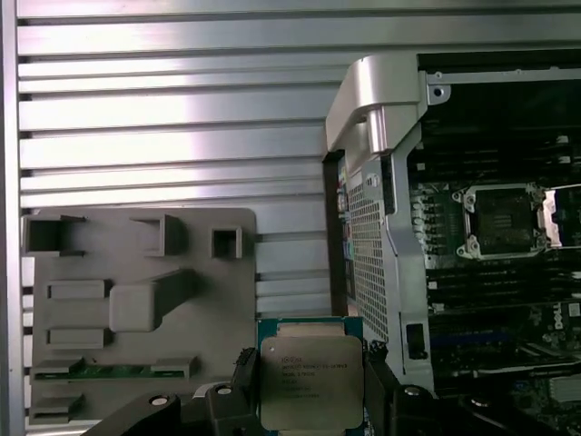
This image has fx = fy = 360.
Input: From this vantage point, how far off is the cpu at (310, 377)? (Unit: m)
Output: 0.148
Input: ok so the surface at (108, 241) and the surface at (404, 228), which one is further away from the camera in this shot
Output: surface at (108, 241)
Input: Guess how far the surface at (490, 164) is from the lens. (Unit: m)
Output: 0.364
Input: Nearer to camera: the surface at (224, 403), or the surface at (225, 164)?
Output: surface at (224, 403)
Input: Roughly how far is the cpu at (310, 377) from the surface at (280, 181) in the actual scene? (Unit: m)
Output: 0.253
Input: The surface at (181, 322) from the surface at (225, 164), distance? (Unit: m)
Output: 0.166
